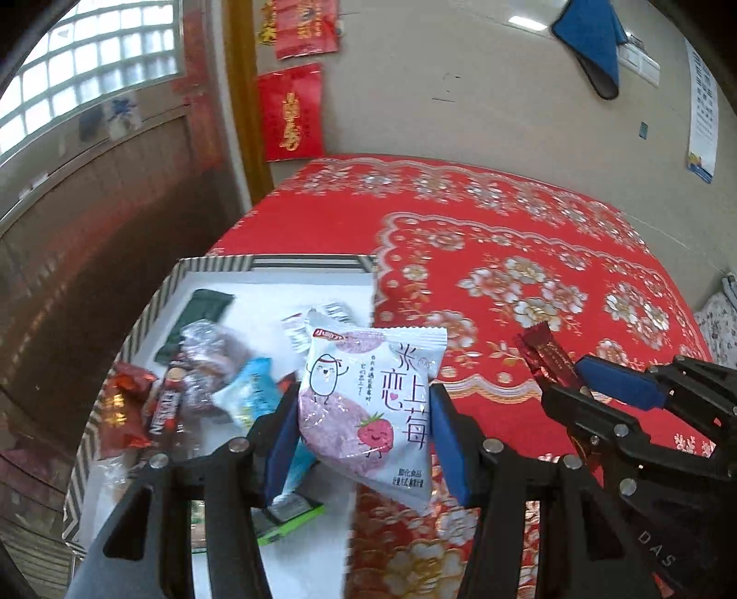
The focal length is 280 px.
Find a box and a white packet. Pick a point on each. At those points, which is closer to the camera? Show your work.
Box: at (216, 266), depth ~ 27.2 cm
White packet: at (369, 405), depth ~ 10.3 cm
Comparison: 10.3 < 27.2
Answer: white packet
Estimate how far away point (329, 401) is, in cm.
10.3
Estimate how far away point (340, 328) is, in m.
0.123
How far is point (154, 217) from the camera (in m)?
0.415
